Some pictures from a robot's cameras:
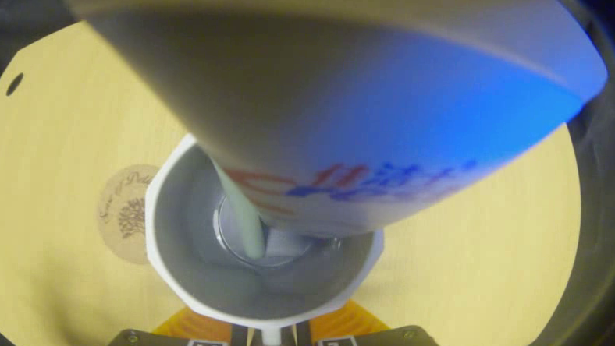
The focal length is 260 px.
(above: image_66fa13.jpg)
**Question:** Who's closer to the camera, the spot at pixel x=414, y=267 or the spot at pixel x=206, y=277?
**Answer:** The spot at pixel x=206, y=277

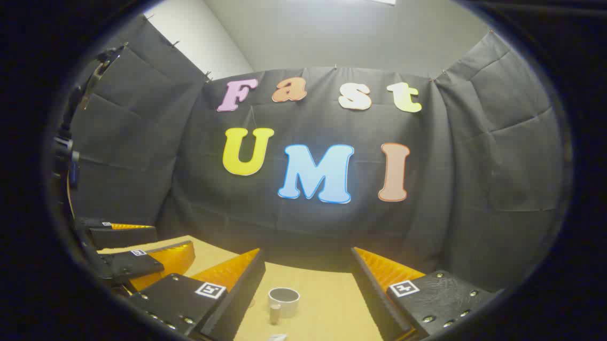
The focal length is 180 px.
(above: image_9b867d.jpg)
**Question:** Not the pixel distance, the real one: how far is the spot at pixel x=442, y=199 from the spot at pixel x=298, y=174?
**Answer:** 800 mm

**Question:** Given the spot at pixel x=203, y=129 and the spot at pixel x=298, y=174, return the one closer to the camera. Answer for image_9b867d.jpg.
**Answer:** The spot at pixel x=298, y=174

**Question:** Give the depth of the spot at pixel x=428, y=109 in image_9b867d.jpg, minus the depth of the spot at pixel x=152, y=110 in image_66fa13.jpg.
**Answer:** 661 mm

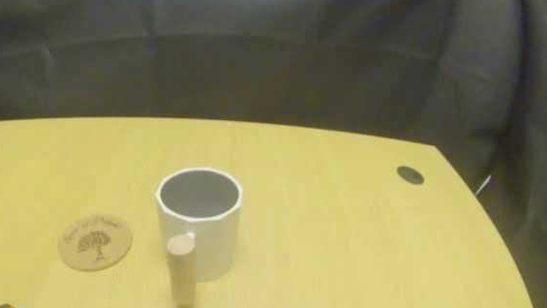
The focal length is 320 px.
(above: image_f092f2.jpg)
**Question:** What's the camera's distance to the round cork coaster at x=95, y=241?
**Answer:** 306 mm

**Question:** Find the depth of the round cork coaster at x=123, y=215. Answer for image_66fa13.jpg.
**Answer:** 168 mm

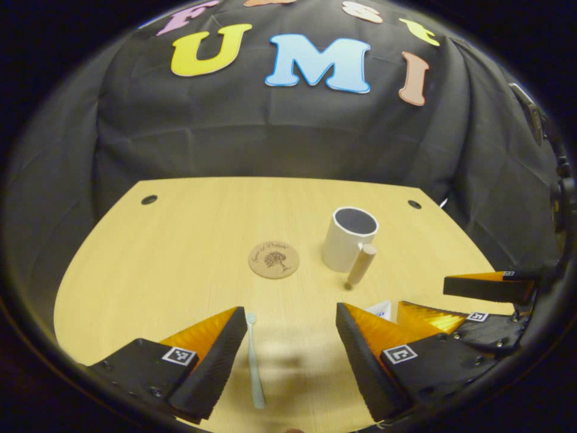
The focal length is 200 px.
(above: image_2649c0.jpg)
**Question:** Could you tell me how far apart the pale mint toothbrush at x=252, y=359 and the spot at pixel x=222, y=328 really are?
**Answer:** 185 mm

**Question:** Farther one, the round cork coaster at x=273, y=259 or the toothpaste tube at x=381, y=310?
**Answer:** The round cork coaster

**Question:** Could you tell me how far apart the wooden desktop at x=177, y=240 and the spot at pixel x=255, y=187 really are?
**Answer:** 352 mm

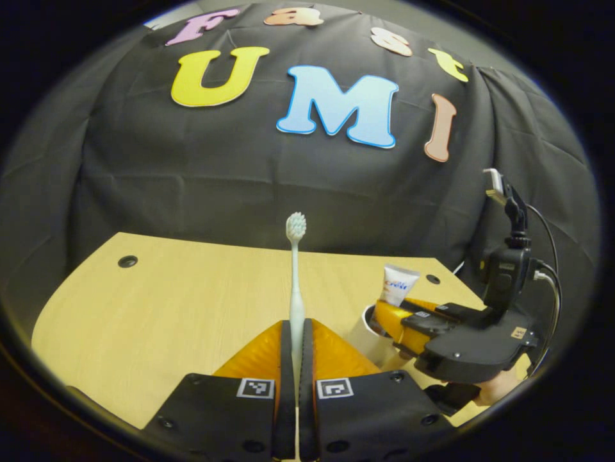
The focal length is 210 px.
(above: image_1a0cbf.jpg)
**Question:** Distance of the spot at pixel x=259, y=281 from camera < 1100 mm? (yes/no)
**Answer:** Yes

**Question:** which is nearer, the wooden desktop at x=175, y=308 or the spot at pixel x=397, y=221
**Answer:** The wooden desktop at x=175, y=308

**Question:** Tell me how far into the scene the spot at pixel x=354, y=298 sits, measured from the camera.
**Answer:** 493 mm

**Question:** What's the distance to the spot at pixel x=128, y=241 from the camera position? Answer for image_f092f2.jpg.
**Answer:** 318 mm

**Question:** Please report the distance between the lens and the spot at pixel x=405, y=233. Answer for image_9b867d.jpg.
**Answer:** 686 mm

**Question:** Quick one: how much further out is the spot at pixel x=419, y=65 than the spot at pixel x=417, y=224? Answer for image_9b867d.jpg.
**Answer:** 736 mm

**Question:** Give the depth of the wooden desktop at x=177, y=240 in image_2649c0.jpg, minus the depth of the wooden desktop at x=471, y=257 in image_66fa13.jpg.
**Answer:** 220 mm

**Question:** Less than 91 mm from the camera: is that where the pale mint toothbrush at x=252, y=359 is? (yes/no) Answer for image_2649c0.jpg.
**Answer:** No

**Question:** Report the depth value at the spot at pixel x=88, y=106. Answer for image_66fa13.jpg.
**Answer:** 192 mm

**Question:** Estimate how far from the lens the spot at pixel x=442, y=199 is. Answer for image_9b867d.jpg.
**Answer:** 683 mm

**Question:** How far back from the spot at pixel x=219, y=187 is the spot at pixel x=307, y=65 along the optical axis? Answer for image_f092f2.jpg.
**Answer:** 352 mm

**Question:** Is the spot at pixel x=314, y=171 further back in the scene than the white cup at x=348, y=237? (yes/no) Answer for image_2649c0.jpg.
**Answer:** Yes

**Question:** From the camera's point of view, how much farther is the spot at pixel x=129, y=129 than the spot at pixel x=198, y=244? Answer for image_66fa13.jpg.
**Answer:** 91 mm

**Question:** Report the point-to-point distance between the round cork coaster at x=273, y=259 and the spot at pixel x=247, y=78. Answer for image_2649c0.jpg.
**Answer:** 730 mm

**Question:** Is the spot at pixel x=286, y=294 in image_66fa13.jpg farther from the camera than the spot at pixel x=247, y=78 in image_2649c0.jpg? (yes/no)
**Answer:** No

